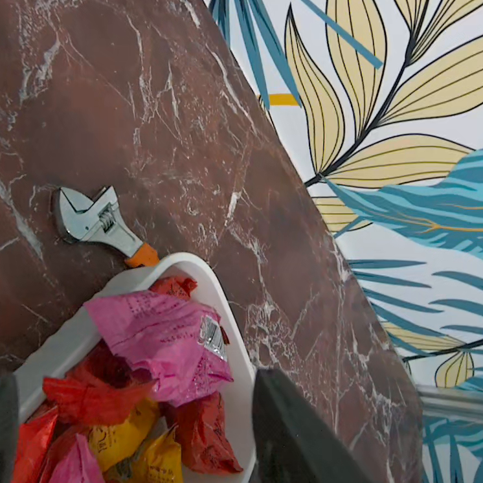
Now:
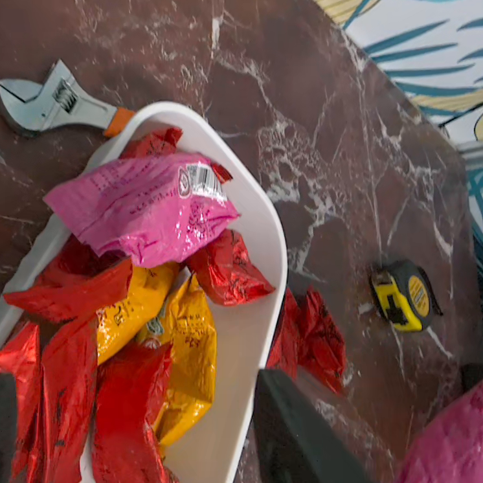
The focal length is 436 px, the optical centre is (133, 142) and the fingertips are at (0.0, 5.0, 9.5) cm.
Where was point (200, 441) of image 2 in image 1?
out of view
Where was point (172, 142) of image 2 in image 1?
[187, 290]
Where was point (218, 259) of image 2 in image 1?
[205, 417]
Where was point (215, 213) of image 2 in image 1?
[215, 371]
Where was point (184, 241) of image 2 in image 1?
[191, 385]
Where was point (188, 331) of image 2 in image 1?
out of view
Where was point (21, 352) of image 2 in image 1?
[37, 434]
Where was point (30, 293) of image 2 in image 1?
[62, 383]
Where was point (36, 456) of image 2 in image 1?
out of view
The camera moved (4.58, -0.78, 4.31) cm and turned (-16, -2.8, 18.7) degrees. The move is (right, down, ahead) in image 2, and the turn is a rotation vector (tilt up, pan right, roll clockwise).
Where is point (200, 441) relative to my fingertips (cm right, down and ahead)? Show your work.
Match in image 1: out of view, so can't triangulate
Depth by eye ≈ 26.6 cm
Right of the camera ≈ 4.1 cm
Down from the camera ≈ 17.1 cm
Offset = (right, down, depth) − fingertips = (4.1, 17.1, 26.6) − (0.0, 5.0, 9.5) = (4.1, 12.1, 17.1) cm
Would the fingertips close on that exact spot? no
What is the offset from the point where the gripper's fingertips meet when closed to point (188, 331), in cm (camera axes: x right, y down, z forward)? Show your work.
Match in image 1: out of view, so can't triangulate
Depth by eye ≈ 27.4 cm
Right of the camera ≈ 3.5 cm
Down from the camera ≈ 11.1 cm
Offset = (right, down, depth) − fingertips = (3.5, 11.1, 27.4) − (0.0, 5.0, 9.5) = (3.5, 6.1, 17.9) cm
Would the fingertips close on that exact spot? no
